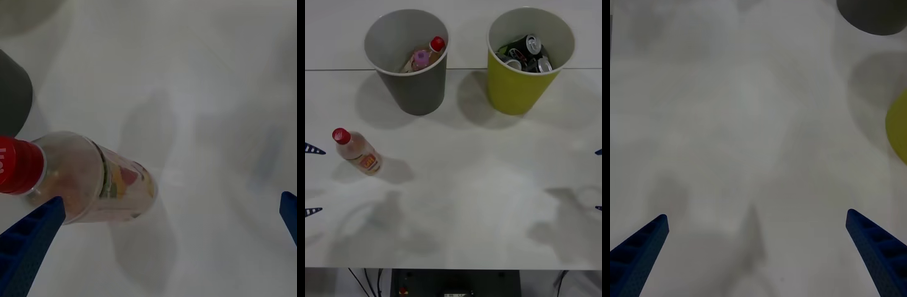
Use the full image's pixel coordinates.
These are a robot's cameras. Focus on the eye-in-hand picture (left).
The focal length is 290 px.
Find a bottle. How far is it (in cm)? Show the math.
Location: (95, 179)
Endpoints: (78, 134), (78, 222)
Apparent size = 222 - 134 = 88 px
Real size: about 6.2 cm
Distance = focal length * real size / apparent size = 290 * 6.2 / 88 = 20.4 cm
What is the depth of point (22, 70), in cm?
41.4
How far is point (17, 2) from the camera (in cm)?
48.3
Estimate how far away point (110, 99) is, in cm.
38.9
